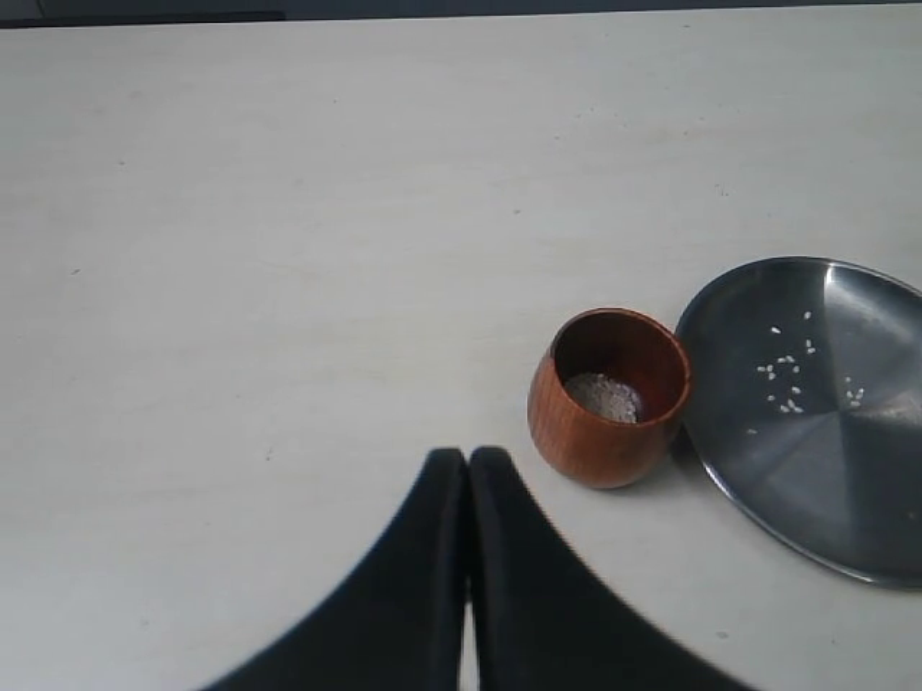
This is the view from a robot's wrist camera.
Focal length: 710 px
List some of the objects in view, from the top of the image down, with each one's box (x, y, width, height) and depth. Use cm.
black plate: [677, 258, 245, 329]; 41.9 cm
brown cup: [527, 308, 165, 180]; 37.7 cm

